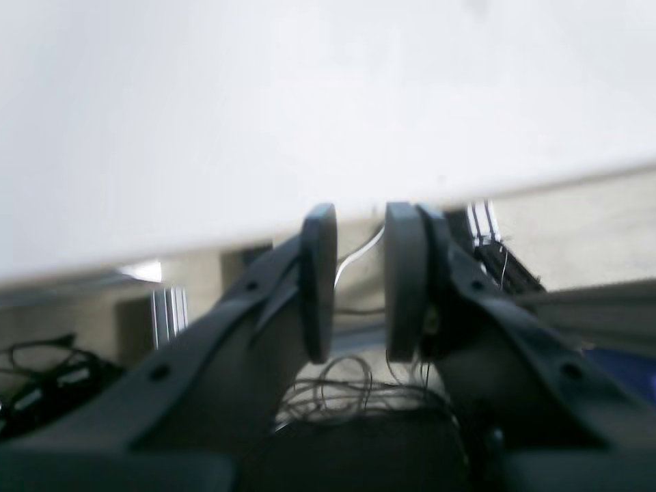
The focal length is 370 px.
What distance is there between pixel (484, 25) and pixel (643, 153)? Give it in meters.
~0.100 meters
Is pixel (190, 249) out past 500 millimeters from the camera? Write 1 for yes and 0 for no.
0
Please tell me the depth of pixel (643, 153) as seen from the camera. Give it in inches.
~6.1 inches
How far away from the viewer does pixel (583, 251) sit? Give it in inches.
~29.4 inches
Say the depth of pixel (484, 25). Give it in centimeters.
~18.4 centimeters
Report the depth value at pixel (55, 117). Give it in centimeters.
~24.1 centimeters
